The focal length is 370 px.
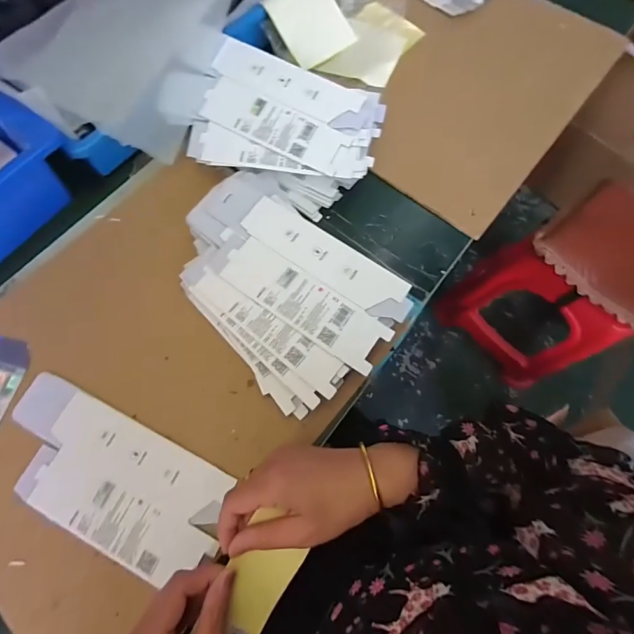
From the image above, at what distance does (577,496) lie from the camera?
269mm

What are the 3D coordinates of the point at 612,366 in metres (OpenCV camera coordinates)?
(1.009, 0.162, 1.345)

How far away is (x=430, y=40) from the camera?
2.382 feet

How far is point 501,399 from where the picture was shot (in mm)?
1195

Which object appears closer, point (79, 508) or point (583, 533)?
point (583, 533)

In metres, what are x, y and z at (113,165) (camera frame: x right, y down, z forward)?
(-0.303, -0.226, 0.512)

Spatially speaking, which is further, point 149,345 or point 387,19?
point 387,19

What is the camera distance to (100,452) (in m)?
0.402

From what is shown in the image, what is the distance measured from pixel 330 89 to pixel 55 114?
1.153 feet

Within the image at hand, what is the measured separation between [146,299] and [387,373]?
878mm

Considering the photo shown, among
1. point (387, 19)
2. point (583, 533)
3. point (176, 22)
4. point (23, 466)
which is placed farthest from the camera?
point (387, 19)

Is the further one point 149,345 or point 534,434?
point 149,345

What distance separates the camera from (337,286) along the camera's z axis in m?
0.425

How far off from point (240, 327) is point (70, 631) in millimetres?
336

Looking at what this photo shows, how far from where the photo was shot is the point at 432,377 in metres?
1.200

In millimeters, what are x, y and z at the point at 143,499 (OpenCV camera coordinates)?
(-187, 193, 394)

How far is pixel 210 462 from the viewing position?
40.6 centimetres

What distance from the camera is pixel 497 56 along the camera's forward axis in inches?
27.44

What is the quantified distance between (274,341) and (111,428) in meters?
0.209

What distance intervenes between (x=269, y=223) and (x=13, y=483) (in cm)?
40.5

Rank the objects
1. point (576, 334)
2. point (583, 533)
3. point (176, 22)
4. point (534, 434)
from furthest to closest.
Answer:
point (576, 334), point (176, 22), point (534, 434), point (583, 533)

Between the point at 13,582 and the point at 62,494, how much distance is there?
83mm

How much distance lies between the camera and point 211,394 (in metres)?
0.432
